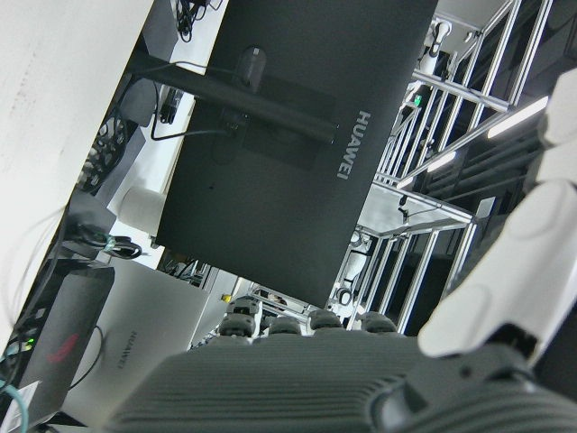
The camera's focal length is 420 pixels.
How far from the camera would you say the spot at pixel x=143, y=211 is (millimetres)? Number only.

798

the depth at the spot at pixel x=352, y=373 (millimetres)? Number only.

94

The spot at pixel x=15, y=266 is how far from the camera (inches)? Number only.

16.9

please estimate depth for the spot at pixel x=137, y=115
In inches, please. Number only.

27.8

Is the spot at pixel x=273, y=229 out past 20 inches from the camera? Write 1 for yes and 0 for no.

1

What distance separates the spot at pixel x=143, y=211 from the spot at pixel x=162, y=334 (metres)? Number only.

0.234

